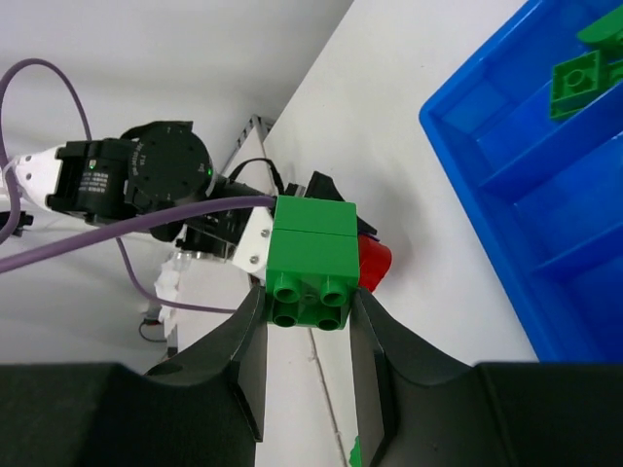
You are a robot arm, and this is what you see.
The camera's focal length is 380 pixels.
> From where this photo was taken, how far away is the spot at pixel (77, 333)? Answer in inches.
57.4 in
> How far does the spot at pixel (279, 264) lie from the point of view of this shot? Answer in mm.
130 mm
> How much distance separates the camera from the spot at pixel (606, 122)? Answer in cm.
27.2 cm
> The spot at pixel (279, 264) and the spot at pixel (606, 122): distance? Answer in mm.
278 mm
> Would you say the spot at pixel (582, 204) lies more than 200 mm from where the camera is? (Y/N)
Y
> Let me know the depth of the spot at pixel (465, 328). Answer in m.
0.365 m
